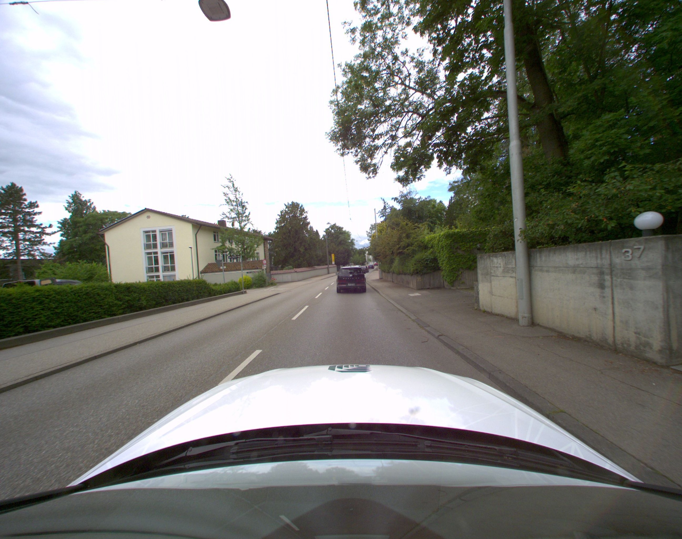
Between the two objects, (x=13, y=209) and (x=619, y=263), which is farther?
(x=13, y=209)

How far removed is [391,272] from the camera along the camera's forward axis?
74.0 ft

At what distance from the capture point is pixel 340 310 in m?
9.36

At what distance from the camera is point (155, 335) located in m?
7.00

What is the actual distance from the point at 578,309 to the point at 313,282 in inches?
1151

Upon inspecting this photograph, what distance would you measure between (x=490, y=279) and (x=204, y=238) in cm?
3606

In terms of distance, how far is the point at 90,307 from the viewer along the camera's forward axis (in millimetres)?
8662

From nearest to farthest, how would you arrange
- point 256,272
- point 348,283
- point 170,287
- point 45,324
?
point 45,324 → point 170,287 → point 348,283 → point 256,272

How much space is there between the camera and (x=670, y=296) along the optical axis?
314 cm

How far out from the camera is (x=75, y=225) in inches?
2099

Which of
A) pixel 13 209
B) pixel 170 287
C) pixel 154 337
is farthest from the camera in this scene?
pixel 13 209

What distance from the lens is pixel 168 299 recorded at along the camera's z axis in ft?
41.6

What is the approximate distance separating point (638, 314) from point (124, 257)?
144ft

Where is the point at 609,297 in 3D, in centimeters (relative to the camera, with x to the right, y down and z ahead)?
(390, 42, 378)

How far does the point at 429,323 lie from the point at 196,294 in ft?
45.0

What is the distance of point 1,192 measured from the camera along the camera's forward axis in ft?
138

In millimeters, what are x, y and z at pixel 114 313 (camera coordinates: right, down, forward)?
(-8675, 1684, 9583)

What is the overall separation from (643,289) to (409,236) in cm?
1485

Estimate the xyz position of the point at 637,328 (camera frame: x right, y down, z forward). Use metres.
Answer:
(3.92, 0.80, 3.43)

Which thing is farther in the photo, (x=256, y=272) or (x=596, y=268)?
(x=256, y=272)

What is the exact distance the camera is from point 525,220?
16.3ft

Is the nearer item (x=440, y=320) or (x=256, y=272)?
(x=440, y=320)

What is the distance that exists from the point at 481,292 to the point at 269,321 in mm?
6296
